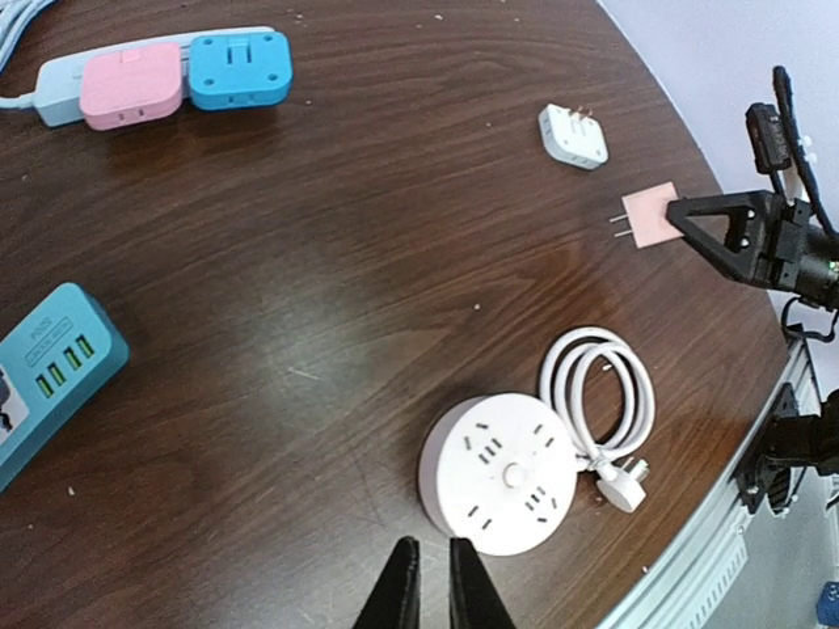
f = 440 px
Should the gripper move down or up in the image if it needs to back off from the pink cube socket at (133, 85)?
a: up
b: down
b
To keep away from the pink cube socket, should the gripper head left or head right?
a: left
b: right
b
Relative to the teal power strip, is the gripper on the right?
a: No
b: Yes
b
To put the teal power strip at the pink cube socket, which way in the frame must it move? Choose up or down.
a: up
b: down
a
